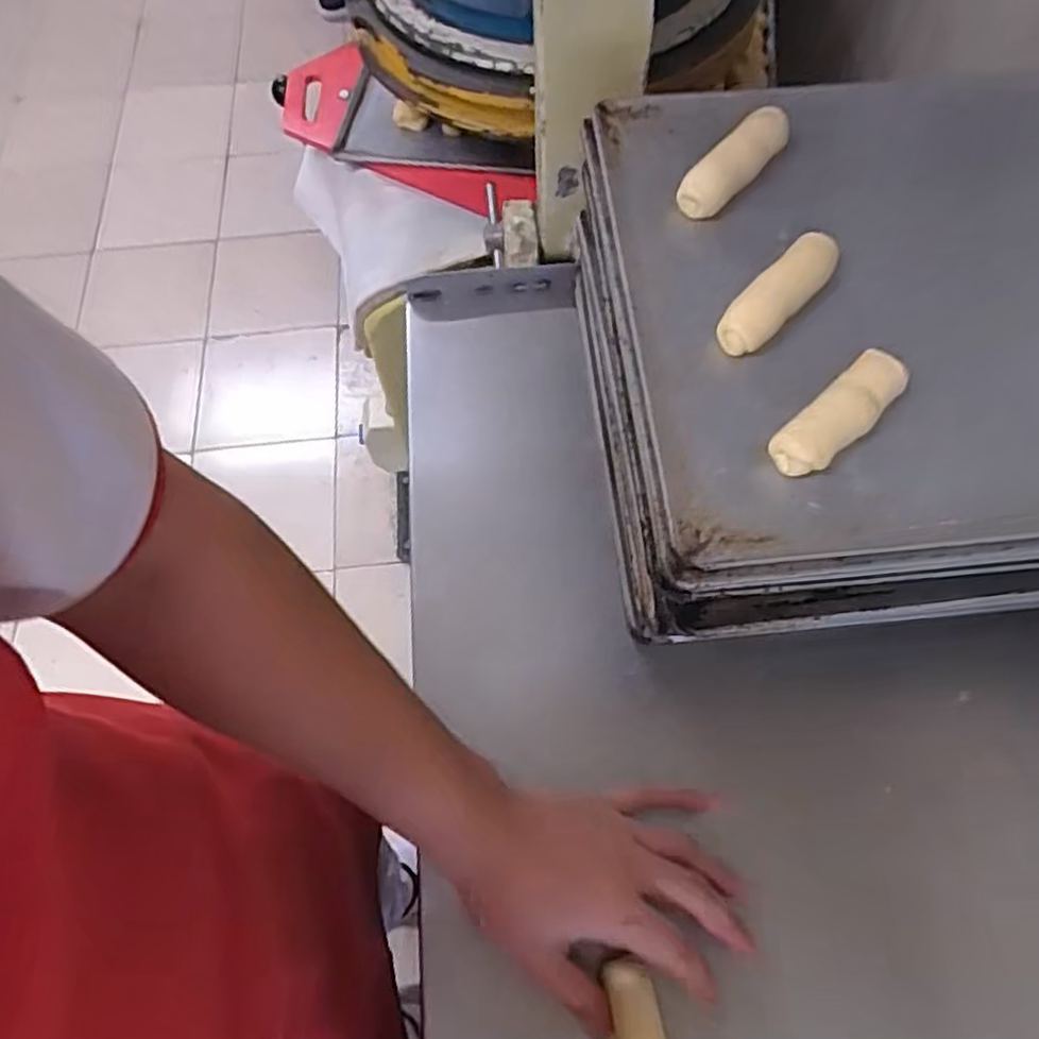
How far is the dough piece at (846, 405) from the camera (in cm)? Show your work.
Edge pixels: (779, 473), (900, 361)
Physical size: about 8.7 cm
Size in the image = sqrt((900 - 779)^2 + (473 - 361)^2) = 165 px
Focal length: about 750 px
Distance = focal length * physical size / size in the image = 750 * 8.7 / 165 = 39.5 cm
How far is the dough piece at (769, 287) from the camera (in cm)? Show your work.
Edge pixels: (721, 350), (833, 238)
Physical size: about 8.9 cm
Size in the image = sqrt((833 - 721)^2 + (350 - 238)^2) = 158 px
Distance = focal length * physical size / size in the image = 750 * 8.9 / 158 = 42.2 cm
